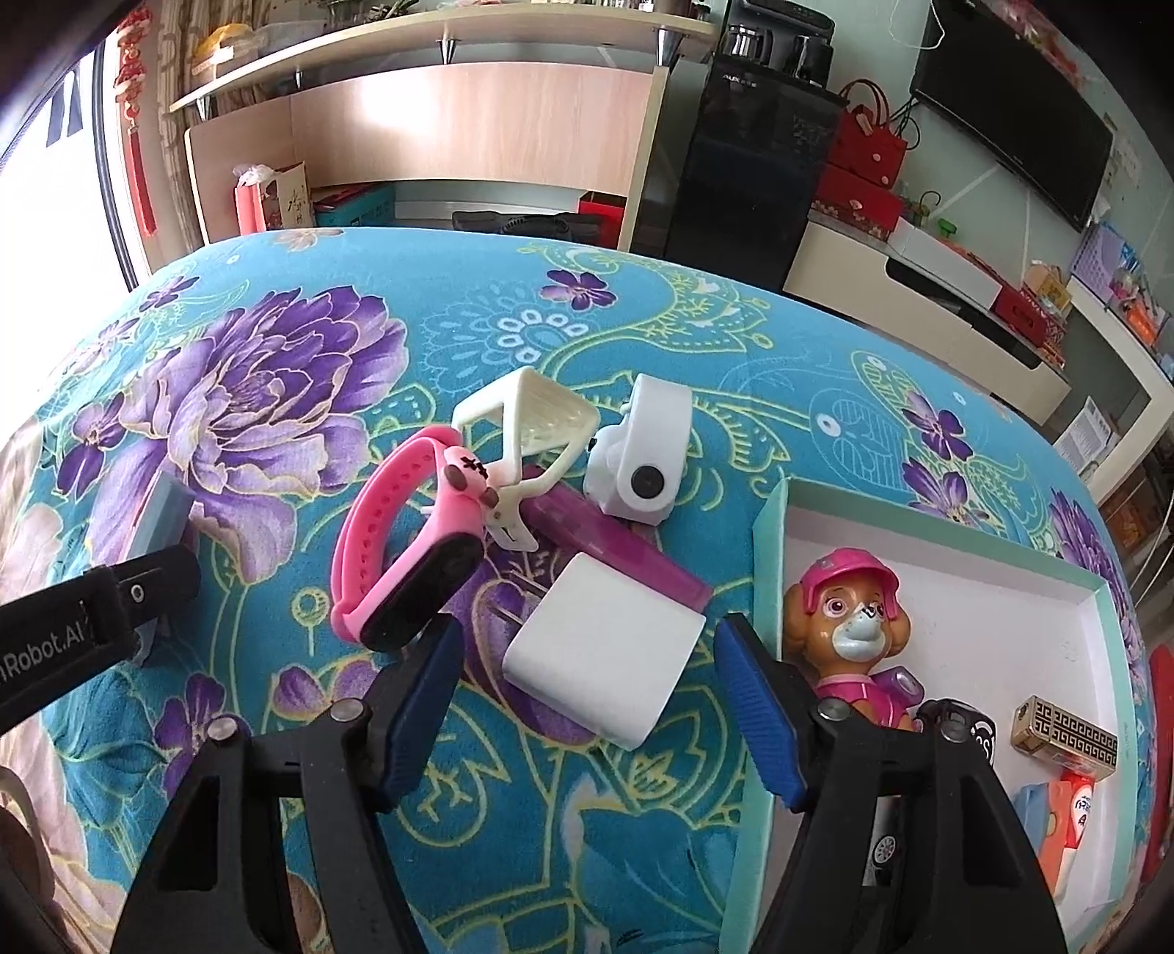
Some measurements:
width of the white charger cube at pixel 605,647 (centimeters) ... 4.1
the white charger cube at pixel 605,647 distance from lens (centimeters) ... 11.1
